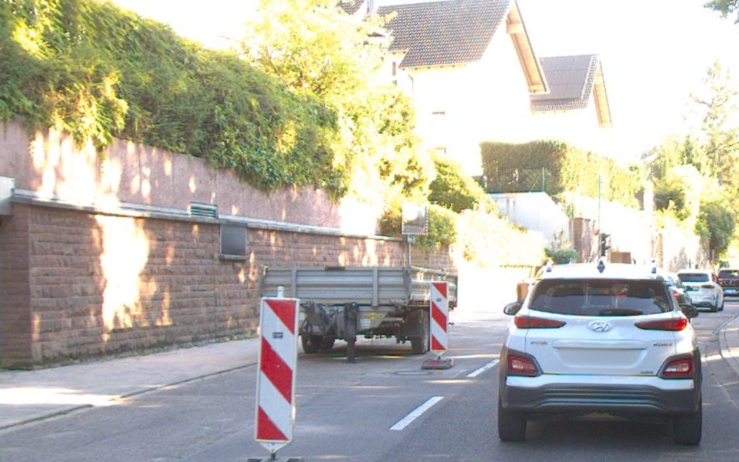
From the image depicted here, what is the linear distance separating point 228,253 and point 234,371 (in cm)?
882

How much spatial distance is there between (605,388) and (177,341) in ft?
47.4

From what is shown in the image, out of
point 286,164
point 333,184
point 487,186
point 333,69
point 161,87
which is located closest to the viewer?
point 161,87

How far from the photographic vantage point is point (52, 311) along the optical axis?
1893 cm

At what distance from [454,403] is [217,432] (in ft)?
10.5

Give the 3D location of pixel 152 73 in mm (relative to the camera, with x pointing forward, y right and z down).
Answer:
(23793, -3967, -2766)

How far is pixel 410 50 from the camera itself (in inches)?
2607

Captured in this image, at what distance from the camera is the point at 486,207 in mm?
59812

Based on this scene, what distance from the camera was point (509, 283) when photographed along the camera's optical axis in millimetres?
52142

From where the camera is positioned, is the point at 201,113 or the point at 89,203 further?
the point at 201,113

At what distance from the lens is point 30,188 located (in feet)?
64.4

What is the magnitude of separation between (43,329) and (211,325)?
21.8ft

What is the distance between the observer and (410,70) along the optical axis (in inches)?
2563

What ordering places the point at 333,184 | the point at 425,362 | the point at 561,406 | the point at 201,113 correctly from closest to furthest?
the point at 561,406 → the point at 425,362 → the point at 201,113 → the point at 333,184

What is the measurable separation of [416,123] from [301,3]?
57.6ft

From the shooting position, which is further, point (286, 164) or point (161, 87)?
point (286, 164)

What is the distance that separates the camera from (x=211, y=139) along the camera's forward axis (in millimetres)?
27417

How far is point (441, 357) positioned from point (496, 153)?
4232 cm

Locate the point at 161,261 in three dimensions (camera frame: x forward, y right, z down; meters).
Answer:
(22.96, -3.71, 0.53)

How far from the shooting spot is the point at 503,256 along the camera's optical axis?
50.2 m

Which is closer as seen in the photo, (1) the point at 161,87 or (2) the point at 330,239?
(1) the point at 161,87

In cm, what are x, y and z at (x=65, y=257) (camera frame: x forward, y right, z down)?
(1951, -455, 39)

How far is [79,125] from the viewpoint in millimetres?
21264
